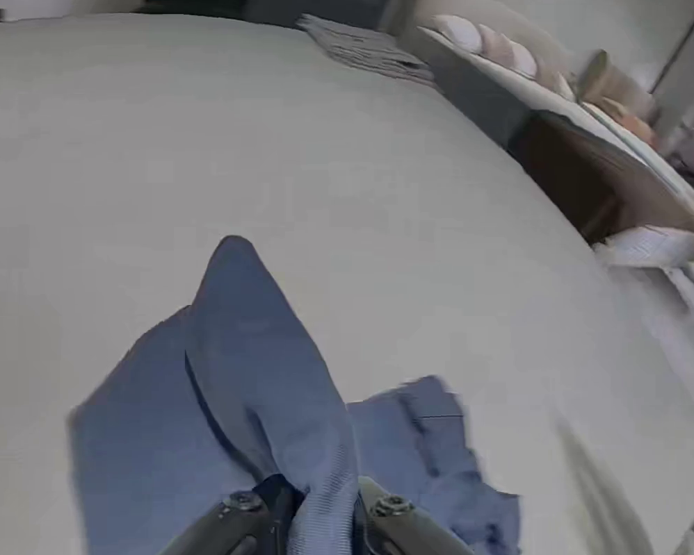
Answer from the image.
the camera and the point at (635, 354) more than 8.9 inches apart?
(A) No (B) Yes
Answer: B
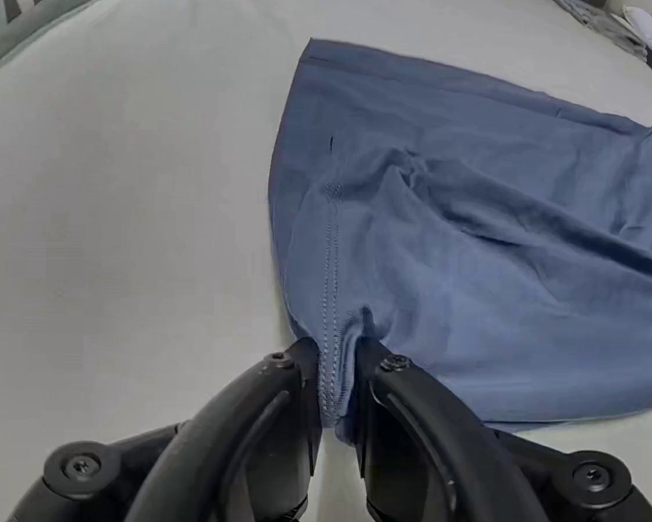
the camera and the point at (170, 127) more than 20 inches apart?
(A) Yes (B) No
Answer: B
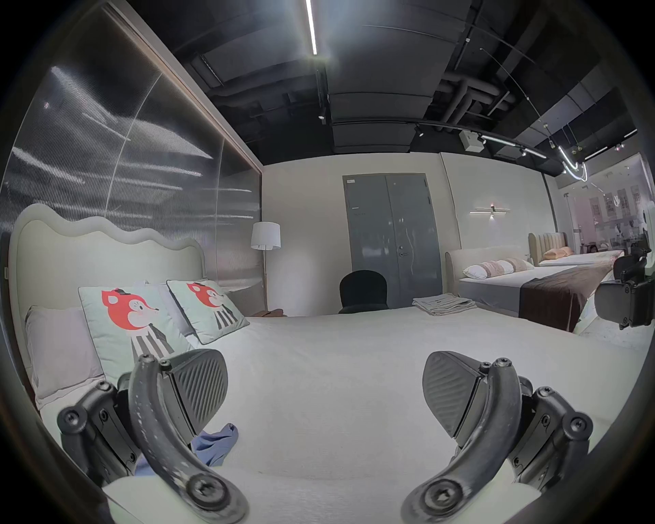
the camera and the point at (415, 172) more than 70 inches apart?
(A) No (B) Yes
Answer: B
